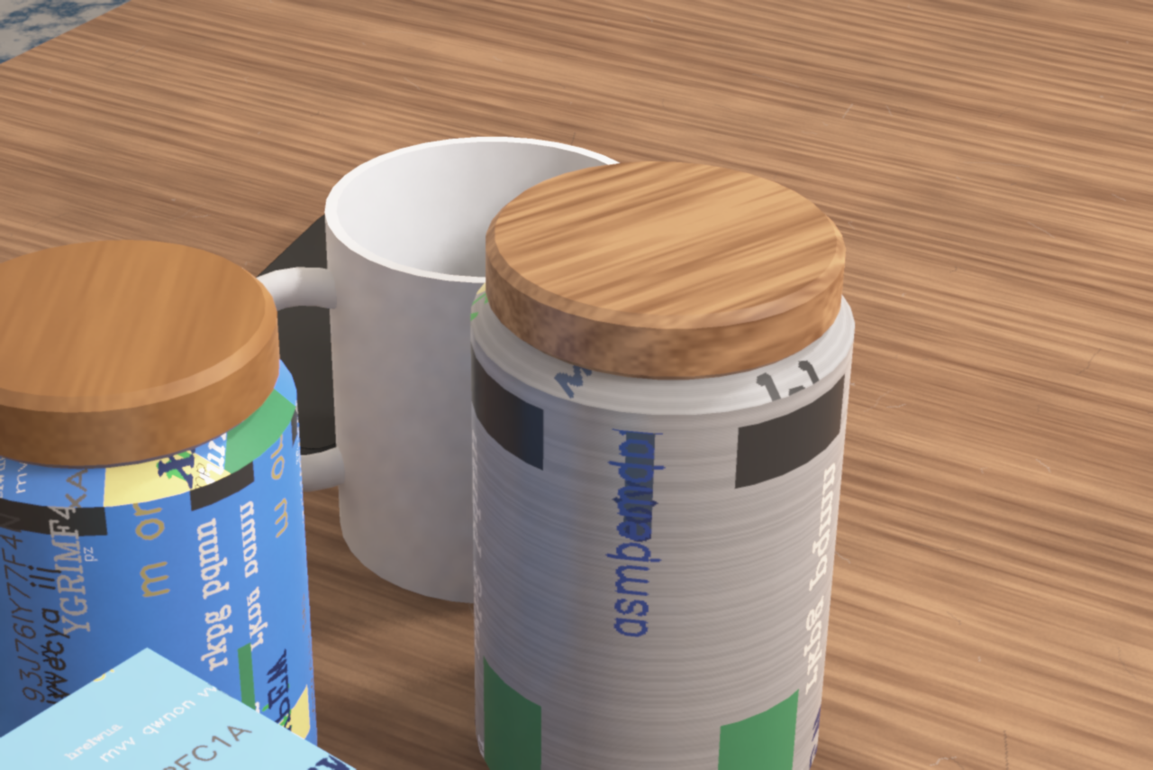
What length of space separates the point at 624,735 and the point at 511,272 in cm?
10.8

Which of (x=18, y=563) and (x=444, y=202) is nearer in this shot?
(x=18, y=563)

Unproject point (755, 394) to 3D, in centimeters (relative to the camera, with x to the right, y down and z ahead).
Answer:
(3.6, 0.2, 44.6)

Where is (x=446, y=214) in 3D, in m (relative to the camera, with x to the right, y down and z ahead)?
(-0.037, -0.048, 0.618)

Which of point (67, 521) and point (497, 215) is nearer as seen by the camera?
point (67, 521)

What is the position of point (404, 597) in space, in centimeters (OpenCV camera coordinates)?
(-4.6, 5.7, 58.8)

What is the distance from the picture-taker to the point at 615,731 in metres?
0.484

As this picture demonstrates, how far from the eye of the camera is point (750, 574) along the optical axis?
46.7 centimetres

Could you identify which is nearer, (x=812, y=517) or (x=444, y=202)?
(x=812, y=517)

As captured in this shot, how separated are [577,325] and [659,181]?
0.062 meters

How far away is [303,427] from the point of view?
2.119 feet

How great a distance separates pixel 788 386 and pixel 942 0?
1.882ft

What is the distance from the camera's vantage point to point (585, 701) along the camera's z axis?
18.99 inches

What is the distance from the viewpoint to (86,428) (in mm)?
384

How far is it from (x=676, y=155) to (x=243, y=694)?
0.449 metres

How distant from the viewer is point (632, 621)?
46.8 cm

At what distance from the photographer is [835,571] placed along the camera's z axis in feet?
1.972

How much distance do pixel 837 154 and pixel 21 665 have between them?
49.4cm

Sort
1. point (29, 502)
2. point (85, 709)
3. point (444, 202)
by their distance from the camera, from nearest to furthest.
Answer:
point (85, 709) < point (29, 502) < point (444, 202)

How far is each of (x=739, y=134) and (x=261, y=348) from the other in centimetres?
47.5

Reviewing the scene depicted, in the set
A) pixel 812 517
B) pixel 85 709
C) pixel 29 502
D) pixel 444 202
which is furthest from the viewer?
pixel 444 202

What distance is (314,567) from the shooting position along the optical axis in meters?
0.599

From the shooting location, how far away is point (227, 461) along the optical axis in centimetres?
40.0
